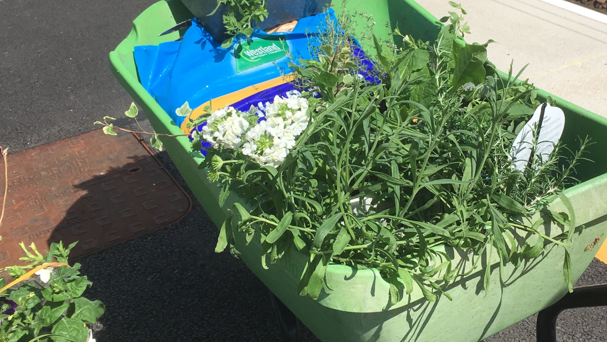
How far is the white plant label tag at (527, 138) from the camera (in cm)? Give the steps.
Edges: (556, 106), (519, 170)
Real size ≈ 18.1 cm
Size in pixels = sqrt((556 - 519)^2 + (170 - 106)^2) = 74 px
Focal length ≈ 710 px
Depth = focal length * real size / size in pixels = 710 * 18.1 / 74 = 173.7 cm
